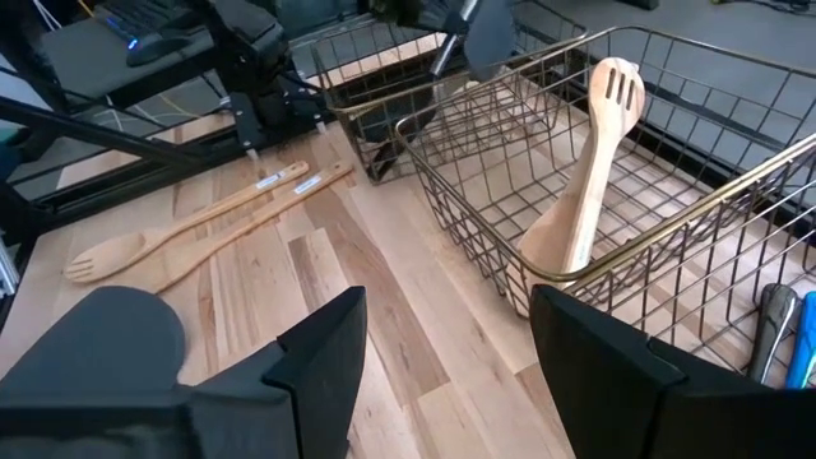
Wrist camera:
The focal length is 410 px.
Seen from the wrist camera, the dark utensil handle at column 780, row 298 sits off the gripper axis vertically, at 0.099 m down.
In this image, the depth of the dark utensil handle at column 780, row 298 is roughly 0.302 m.
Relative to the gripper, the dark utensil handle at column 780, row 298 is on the right.
